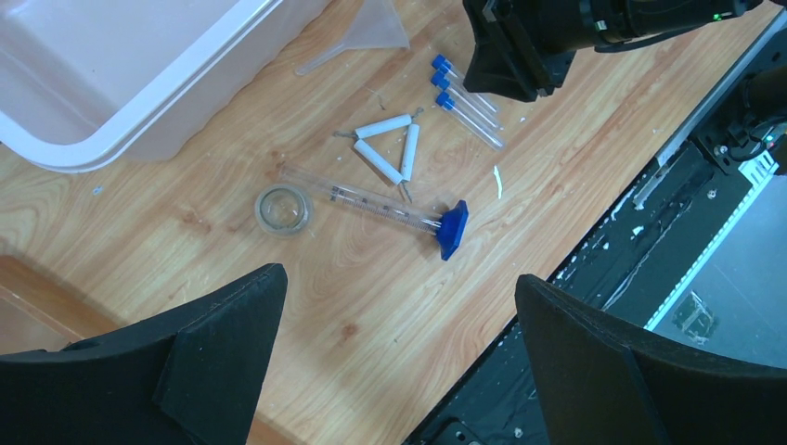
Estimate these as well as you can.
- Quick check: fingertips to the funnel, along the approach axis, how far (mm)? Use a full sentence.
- Only counting the approach direction, the funnel is forward of the fingertip plane by 298 millimetres.
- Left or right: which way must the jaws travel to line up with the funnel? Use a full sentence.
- To reach the funnel, the hand has to go left.
